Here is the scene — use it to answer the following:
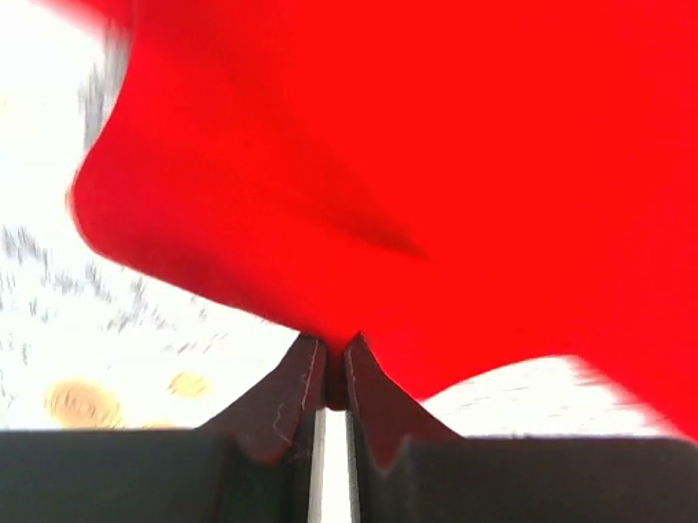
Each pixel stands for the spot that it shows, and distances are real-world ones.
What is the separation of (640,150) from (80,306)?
0.227 metres

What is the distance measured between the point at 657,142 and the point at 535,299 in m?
0.070

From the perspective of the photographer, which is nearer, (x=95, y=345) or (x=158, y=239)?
(x=158, y=239)

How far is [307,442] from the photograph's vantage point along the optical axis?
9.2 cm

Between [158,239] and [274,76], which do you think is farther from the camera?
[158,239]

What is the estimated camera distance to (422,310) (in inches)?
8.14

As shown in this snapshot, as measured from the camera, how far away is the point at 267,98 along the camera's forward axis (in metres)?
0.176

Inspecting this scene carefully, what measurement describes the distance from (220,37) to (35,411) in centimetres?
19.9

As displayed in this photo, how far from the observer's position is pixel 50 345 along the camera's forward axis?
0.235 meters

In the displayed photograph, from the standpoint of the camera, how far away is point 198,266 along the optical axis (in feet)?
0.648

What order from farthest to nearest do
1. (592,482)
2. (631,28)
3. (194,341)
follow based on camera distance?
(194,341) → (631,28) → (592,482)

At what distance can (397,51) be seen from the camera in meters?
0.171

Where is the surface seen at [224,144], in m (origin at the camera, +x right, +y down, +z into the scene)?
(-0.042, -0.039, 0.183)

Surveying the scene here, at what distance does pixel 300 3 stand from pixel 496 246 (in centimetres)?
10.7

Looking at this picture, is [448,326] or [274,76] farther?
[448,326]

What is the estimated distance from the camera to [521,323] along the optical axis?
21.7 centimetres

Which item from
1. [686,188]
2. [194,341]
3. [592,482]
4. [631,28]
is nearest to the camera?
[592,482]

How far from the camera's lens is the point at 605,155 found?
0.623ft

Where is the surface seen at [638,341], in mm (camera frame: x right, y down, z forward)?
(120, 33, 224)

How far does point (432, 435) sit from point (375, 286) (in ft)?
0.408

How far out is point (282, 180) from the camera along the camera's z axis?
187 mm

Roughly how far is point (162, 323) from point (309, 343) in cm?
12.3

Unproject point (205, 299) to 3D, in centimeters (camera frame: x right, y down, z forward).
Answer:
(-6.0, 1.6, 22.4)
